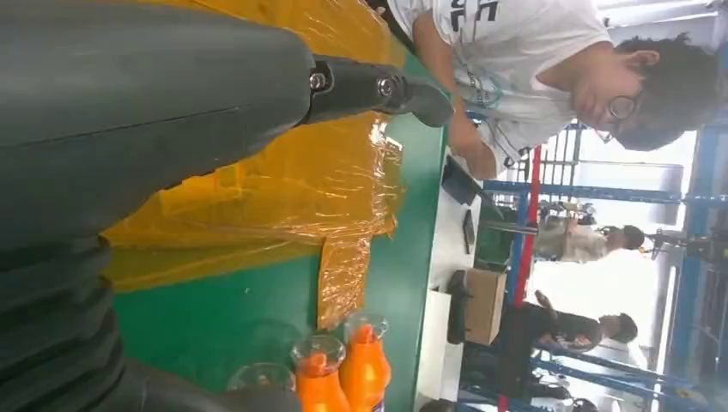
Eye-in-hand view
[request] How far away from the viewer does pixel (x=356, y=373) sit? In mm, please. Tell me briefly.
[reply] It's about 465 mm away.
[request] Need depth of pixel (x=438, y=133) from the camera. In mm, please. Tell me briefly.
[reply] Depth: 803 mm.
[request] Give me the depth of pixel (x=322, y=375). In mm, please. Tell me briefly.
[reply] The camera is 386 mm from pixel (x=322, y=375).
